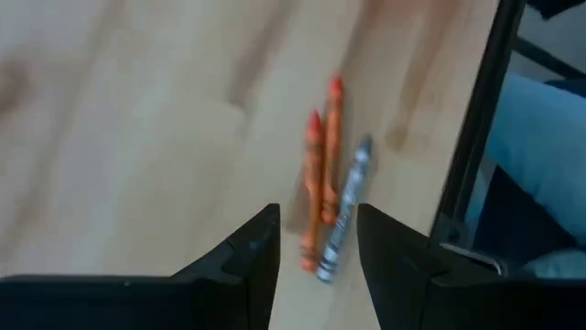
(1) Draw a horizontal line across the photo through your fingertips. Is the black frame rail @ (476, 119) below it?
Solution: No.
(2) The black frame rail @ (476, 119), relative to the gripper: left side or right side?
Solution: It's right for the black frame rail @ (476, 119).
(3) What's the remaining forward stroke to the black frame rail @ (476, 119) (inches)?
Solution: 4 inches ahead.
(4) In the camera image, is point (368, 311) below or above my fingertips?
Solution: Point (368, 311) appears below the fingertips in the camera image.
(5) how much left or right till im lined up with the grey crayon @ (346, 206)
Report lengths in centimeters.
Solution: It's 2 centimeters to the right.
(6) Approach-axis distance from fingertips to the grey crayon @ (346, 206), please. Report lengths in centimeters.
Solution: 6 centimeters or so.
